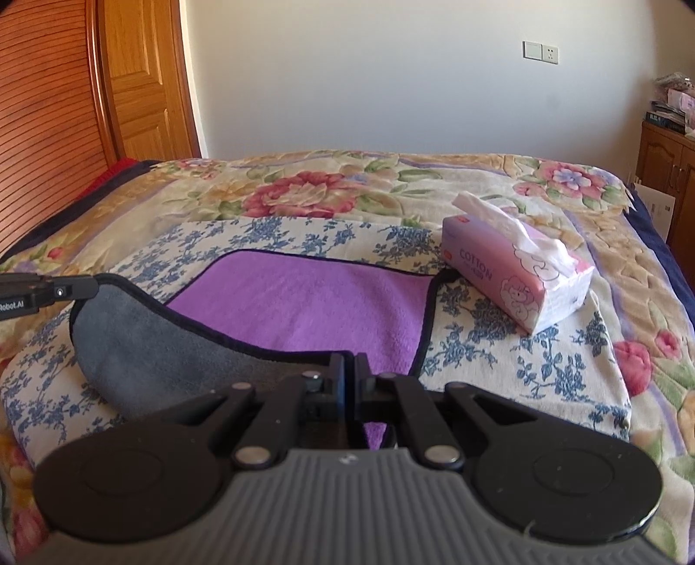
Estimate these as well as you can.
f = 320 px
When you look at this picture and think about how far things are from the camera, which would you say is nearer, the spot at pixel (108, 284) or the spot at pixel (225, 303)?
It's the spot at pixel (108, 284).
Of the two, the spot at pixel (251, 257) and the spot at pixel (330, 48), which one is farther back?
The spot at pixel (330, 48), it's more distant.
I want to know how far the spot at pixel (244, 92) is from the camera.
Looks like 150.7cm.
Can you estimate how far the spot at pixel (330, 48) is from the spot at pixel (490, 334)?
~156.0cm
